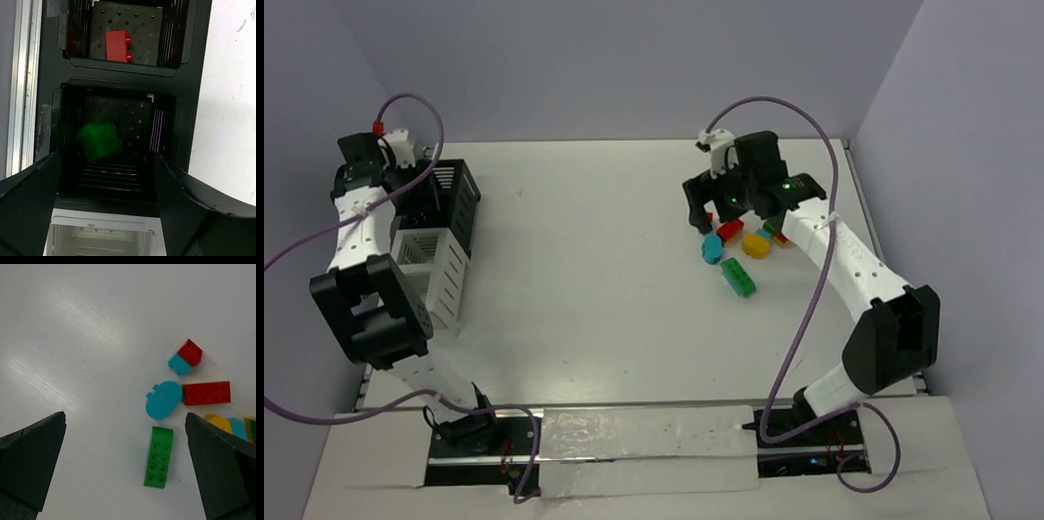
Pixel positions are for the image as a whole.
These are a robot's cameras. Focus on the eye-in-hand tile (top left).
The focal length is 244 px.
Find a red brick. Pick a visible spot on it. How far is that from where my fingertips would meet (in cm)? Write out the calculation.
Where the fingertips would meet: pixel (106, 158), depth ≈ 14.9 cm
Red brick: pixel (117, 45), depth ≈ 22.4 cm
Forward = object depth - fingertip depth = 22.4 - 14.9 = 7.5 cm
Right of the fingertips ≈ 0.7 cm
Down from the fingertips ≈ -9.5 cm
Total distance = √(forward² + right² + down²) = √(7.5² + 0.7² + (-9.5)²) = 12.1 cm
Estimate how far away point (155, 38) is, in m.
0.254
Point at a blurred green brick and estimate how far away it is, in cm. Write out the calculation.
Location: (99, 140)
Opposite edges: (81, 146), (117, 134)
Size in the image = √((117 - 81)² + (146 - 134)²) = 38 px
True size ≈ 4.0 cm
Depth = focal length · true size / size in the image = 244 · 4.0 / 38 = 25.7 cm
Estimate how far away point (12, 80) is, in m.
0.308
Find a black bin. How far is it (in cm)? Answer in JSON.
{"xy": [195, 91], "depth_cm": 15.8}
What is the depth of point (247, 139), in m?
0.293
